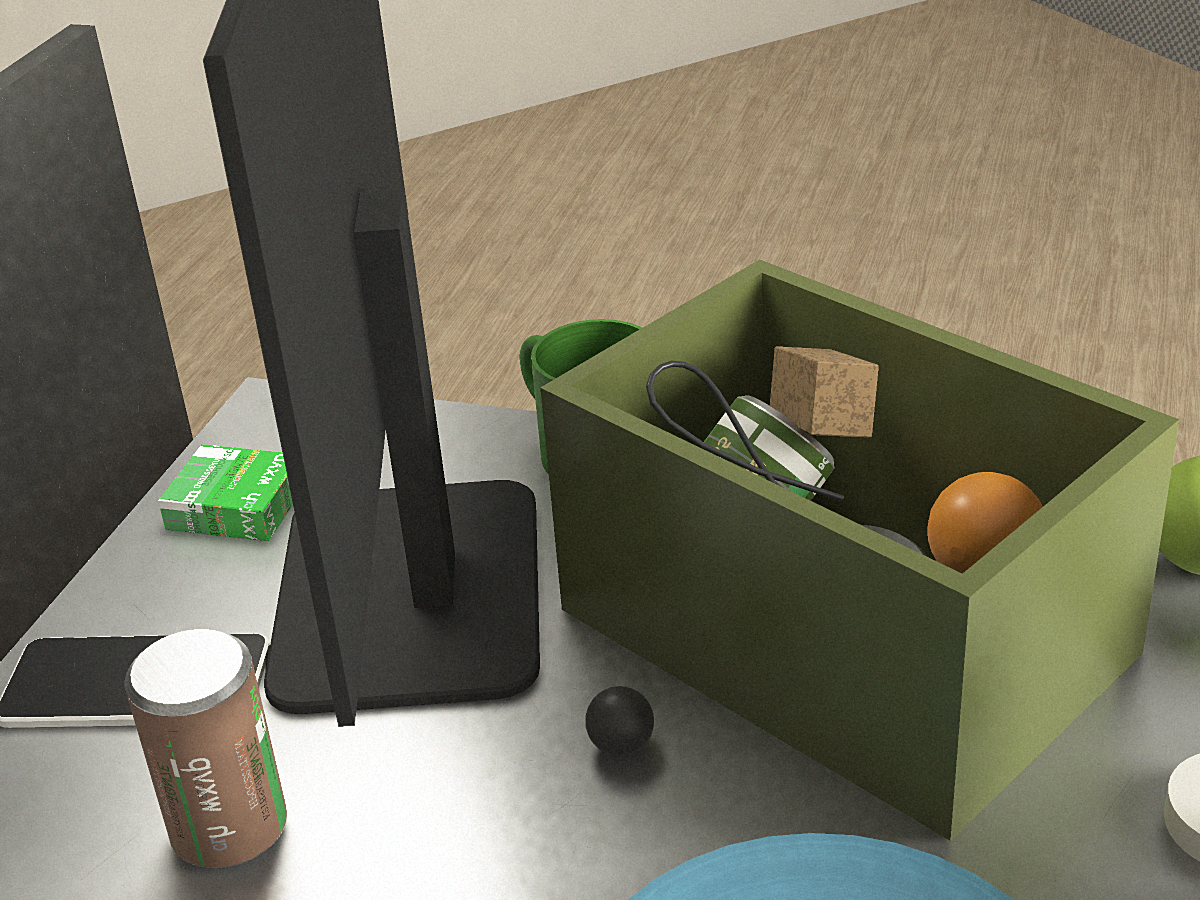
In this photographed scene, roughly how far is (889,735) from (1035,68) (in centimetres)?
349.5

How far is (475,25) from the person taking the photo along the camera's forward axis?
394.9 cm

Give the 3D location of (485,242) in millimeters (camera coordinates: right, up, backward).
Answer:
(-238, 431, -3555)

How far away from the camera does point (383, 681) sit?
104.3 cm

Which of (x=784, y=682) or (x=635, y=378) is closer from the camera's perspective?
(x=784, y=682)

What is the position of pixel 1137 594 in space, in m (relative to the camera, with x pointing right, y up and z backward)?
(0.312, -0.084, -0.993)

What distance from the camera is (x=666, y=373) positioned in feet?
3.513

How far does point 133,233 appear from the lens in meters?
1.316

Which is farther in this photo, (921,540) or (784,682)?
(921,540)

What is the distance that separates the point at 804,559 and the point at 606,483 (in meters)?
0.149

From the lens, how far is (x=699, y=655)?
1015 millimetres

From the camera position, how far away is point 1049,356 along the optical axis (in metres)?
3.056

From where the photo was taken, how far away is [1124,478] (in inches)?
35.99

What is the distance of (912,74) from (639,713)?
342.0 cm

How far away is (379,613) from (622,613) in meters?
0.161

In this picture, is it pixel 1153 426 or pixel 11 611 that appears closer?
pixel 1153 426

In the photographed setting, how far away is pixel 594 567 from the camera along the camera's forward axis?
1.054 m
